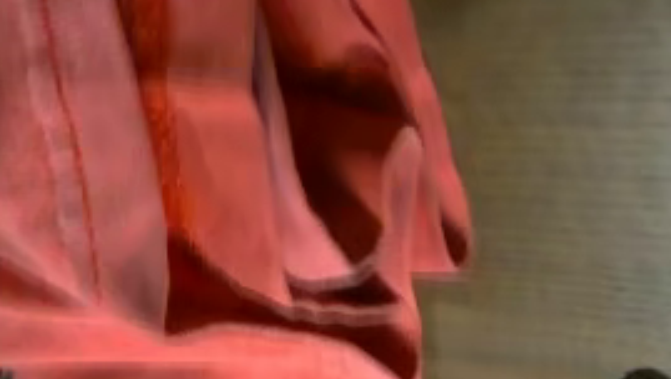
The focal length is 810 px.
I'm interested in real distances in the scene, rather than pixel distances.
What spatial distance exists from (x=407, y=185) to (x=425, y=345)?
0.173 ft

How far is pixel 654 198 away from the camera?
0.436 ft

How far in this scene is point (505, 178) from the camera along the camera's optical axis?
140mm

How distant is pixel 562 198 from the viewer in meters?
0.138

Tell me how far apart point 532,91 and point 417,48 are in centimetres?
1.9

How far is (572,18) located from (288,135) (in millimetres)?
46

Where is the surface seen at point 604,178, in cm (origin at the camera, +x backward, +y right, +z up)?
(-13.3, 4.4, 0.2)

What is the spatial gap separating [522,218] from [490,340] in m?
0.034

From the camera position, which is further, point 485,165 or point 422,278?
point 422,278

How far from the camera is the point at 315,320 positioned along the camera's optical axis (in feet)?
0.483

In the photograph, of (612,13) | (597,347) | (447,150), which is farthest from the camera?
(597,347)

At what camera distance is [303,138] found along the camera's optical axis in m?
0.131

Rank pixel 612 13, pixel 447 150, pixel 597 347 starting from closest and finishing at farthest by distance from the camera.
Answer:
pixel 612 13 → pixel 447 150 → pixel 597 347

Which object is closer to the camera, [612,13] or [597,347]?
[612,13]

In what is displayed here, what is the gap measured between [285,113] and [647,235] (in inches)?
2.53

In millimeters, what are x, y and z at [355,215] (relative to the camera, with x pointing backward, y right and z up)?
(-134, 3, -4)

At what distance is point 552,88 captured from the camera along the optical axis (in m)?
0.126

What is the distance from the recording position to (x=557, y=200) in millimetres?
139

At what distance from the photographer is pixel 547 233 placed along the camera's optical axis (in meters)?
0.144

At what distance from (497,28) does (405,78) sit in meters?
0.016

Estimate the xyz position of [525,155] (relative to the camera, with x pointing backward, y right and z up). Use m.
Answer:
(-0.135, 0.031, 0.006)

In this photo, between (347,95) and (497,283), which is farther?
(497,283)

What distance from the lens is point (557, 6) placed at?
0.386 feet
